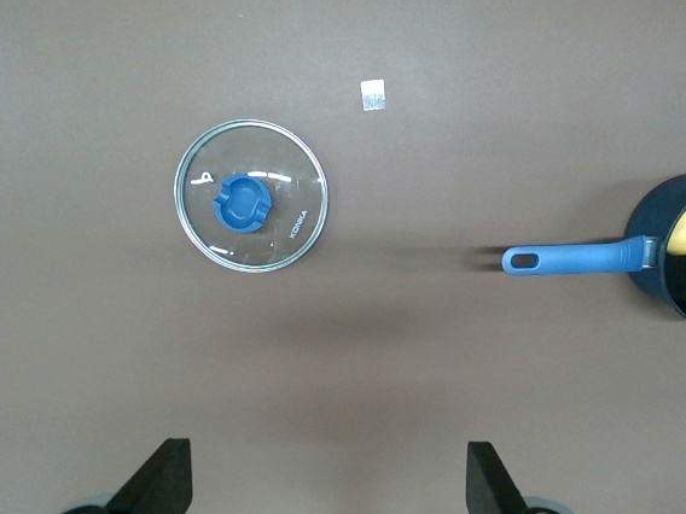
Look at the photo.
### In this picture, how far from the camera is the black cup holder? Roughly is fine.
I can't spot any black cup holder.

### Where in the image do you see the small white tag, and how far from the camera (in mm)?
(375, 95), 515 mm

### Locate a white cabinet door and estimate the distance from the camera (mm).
This image doesn't seem to have a white cabinet door in it.

### Tell me how far into the scene pixel (424, 190) sits, measured from the camera. Roughly is fine.
around 536 mm

